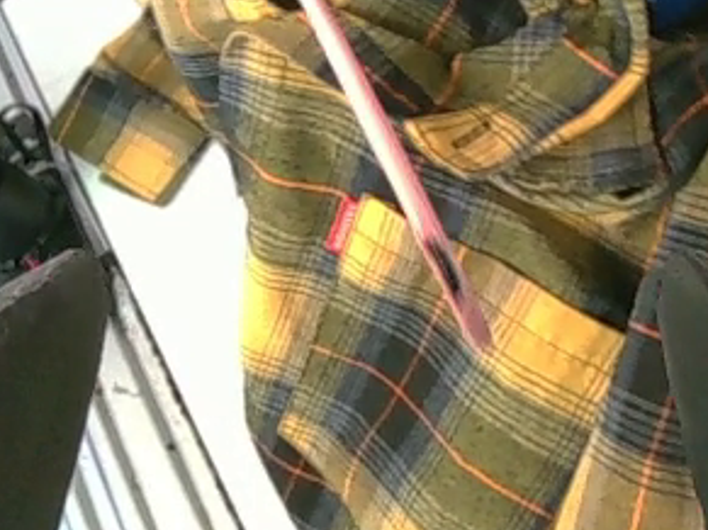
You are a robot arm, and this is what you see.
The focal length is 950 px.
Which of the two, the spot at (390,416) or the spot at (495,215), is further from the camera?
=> The spot at (390,416)
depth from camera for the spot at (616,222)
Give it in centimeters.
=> 33.8 cm
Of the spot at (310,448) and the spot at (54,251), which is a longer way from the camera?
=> The spot at (54,251)
